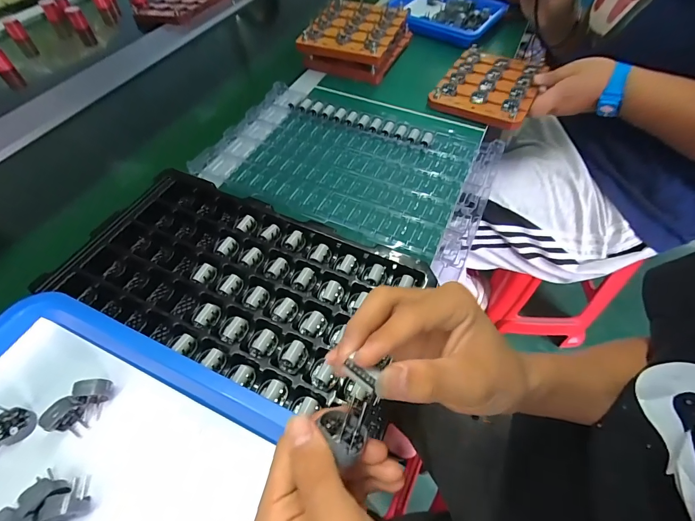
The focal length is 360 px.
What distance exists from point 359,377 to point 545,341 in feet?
3.549

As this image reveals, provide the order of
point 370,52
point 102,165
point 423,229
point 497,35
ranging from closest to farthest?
point 423,229 → point 370,52 → point 497,35 → point 102,165

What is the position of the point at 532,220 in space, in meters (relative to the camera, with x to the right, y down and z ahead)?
(0.316, -0.069, 0.610)

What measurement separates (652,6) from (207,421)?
2.584 ft

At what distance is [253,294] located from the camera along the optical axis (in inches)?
14.31

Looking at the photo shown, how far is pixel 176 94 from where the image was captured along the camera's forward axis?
131.4cm

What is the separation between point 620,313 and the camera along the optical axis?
111.9cm

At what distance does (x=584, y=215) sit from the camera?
604 mm

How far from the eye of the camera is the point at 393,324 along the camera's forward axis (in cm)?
19.0

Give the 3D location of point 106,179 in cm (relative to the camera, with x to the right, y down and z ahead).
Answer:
(-87.0, -29.0, 128.5)

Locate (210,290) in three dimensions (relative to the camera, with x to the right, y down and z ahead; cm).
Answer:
(-13.7, 3.0, 35.6)

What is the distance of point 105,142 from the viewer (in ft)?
4.062

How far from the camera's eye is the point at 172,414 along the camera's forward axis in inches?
12.65

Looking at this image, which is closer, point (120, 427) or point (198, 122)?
point (120, 427)

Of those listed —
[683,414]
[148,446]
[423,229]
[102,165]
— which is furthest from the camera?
[102,165]

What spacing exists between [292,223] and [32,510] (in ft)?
1.022

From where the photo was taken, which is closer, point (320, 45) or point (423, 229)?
point (423, 229)

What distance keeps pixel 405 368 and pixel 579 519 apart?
1.012 feet

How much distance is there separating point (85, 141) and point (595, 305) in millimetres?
1637

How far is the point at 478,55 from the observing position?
0.624 metres

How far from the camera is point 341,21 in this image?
64.2cm

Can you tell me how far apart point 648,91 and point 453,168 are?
0.298 metres

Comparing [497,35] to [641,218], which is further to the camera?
[497,35]
